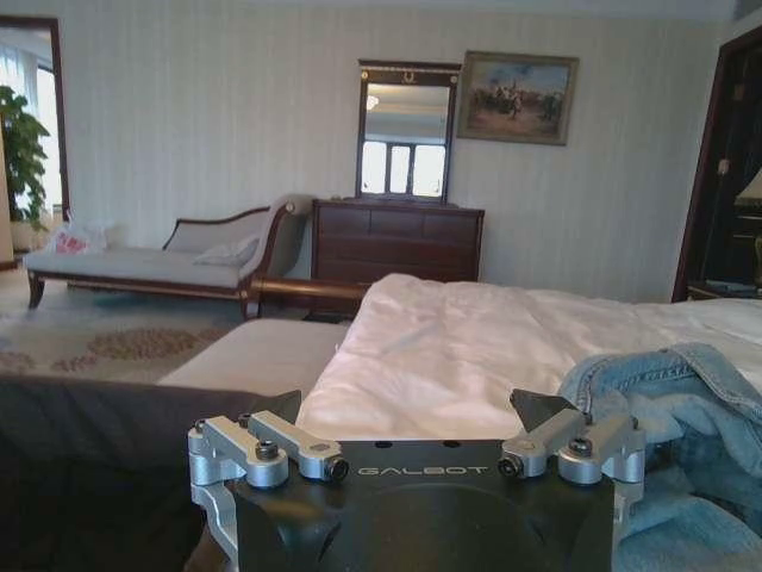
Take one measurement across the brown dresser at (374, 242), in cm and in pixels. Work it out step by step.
Actual size ≈ 113.8 cm
Edges: (313, 238), (478, 249)
Apparent size = √((478 − 313)² + (249 − 238)²) = 165 px
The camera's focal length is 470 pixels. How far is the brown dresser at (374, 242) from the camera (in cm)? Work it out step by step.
Distance from the camera = focal length × actual size / apparent size = 470 × 113.8 / 165 = 324.2 cm
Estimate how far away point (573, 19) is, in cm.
336.3
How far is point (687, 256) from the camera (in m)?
3.507
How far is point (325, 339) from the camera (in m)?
1.558
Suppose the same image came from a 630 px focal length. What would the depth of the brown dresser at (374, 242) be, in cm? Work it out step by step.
Distance from the camera = focal length × actual size / apparent size = 630 × 113.8 / 165 = 434.5 cm
